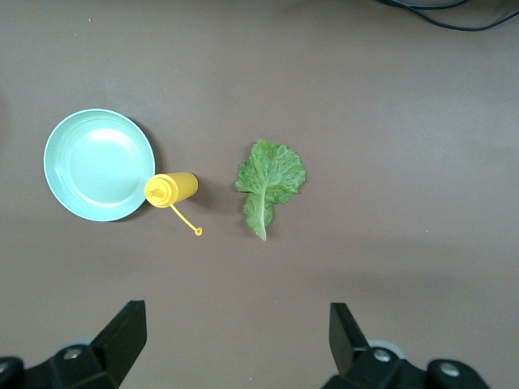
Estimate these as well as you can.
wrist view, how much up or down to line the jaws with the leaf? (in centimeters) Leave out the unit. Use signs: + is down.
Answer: -5.1
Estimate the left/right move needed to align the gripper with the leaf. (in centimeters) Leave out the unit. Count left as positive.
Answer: -3.5
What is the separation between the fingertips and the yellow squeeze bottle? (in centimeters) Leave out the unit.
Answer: 29.4
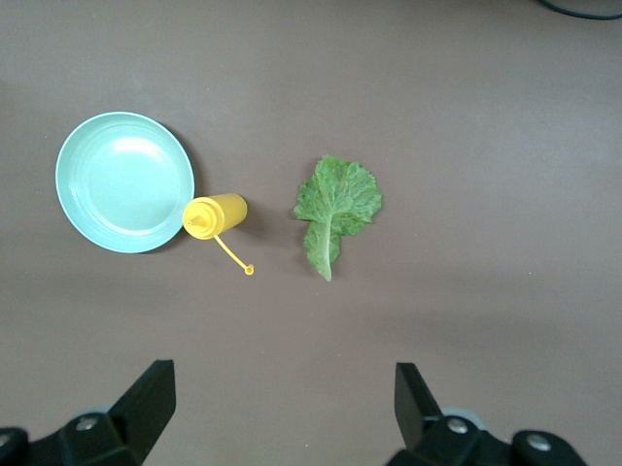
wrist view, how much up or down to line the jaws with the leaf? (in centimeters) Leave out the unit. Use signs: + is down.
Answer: -6.6
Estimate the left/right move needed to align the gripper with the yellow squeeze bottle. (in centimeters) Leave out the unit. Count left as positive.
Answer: 9.8
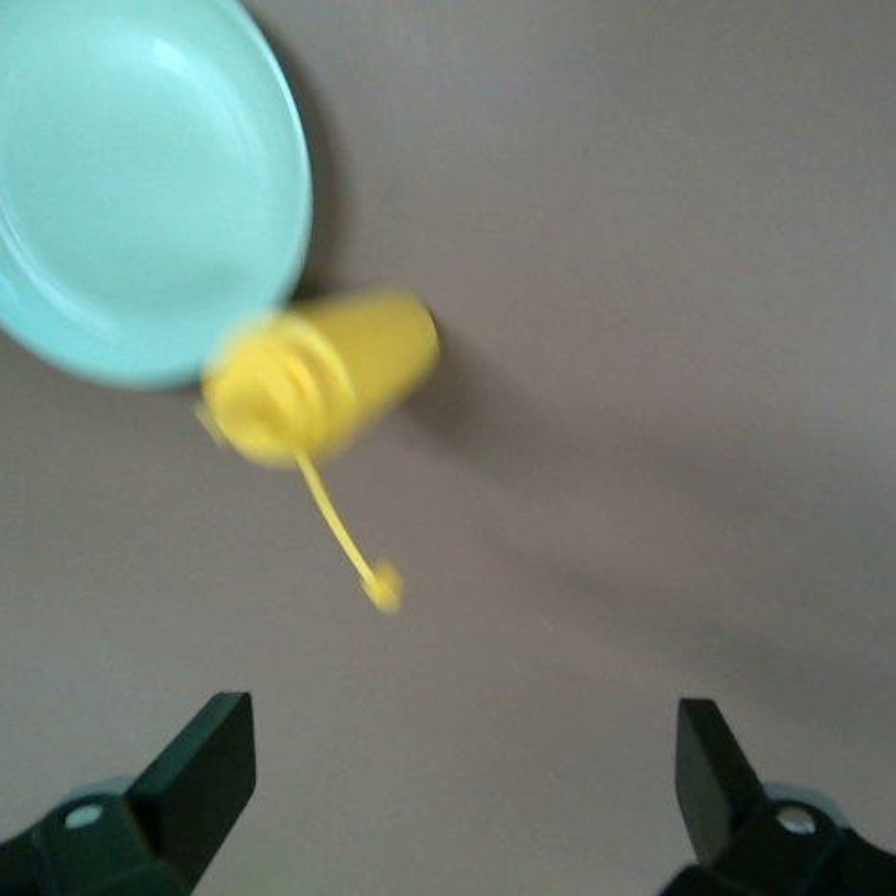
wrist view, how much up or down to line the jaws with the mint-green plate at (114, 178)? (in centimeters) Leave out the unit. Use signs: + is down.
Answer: -17.1
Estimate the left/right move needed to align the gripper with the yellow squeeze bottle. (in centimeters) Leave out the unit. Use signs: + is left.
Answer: 5.3
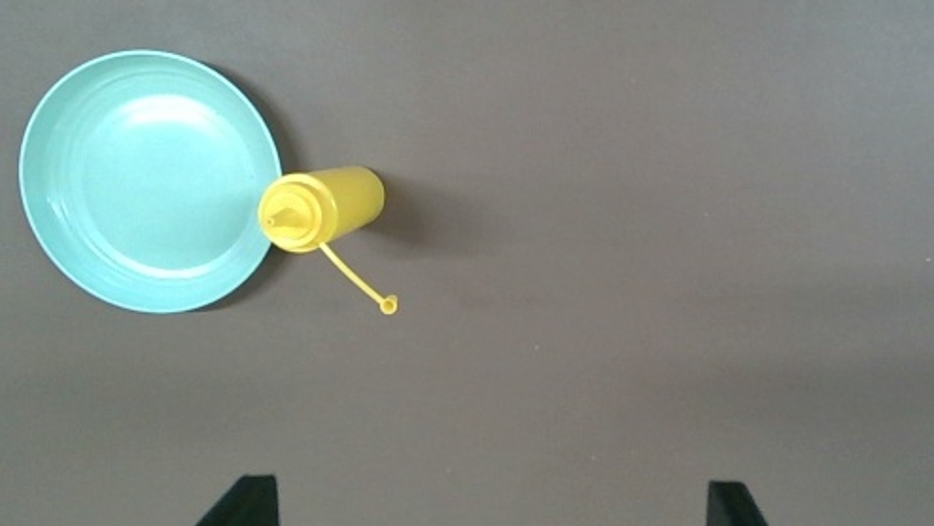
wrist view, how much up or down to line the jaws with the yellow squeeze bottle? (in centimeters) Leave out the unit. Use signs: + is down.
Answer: -4.1
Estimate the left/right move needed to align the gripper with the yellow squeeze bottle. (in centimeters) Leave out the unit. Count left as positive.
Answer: 12.5
